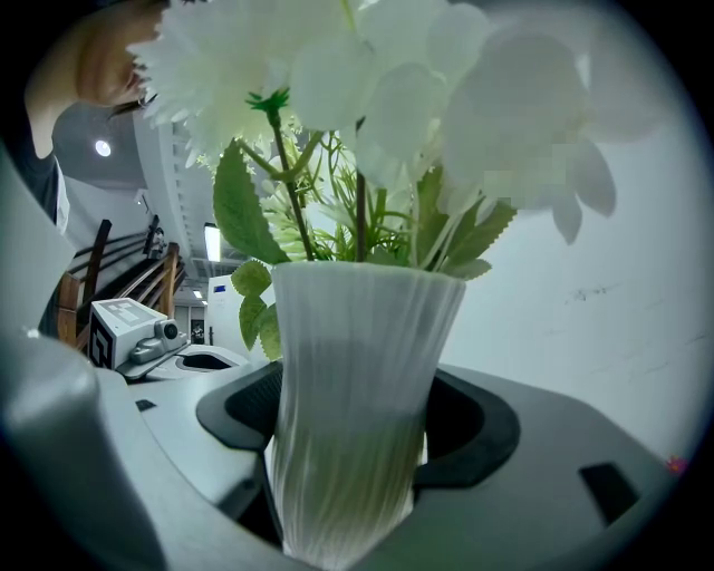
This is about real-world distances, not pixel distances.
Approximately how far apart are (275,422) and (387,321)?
89 mm

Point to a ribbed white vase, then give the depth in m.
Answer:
(357, 336), 0.068 m

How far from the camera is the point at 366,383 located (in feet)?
0.229

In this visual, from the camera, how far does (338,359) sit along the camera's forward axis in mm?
69

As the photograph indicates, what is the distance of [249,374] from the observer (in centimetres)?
7.4

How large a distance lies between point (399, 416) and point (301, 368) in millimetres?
57

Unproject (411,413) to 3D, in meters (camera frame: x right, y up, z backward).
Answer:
(0.029, -0.071, -0.075)

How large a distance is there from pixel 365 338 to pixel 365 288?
0.021 metres

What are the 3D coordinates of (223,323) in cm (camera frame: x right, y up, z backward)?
(-249.1, -77.1, -261.0)

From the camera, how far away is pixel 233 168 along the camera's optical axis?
0.065 m

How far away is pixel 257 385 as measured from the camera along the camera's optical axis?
0.223 ft

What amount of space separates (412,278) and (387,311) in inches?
0.67

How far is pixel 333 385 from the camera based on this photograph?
7.0 cm

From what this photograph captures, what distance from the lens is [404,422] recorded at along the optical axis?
0.243 ft

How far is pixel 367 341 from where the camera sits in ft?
0.225
